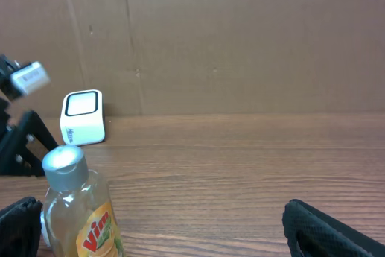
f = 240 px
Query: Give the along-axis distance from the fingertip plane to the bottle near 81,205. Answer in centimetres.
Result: 7.2 cm
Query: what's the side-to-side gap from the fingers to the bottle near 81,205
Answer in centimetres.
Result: Left by 6.9 cm
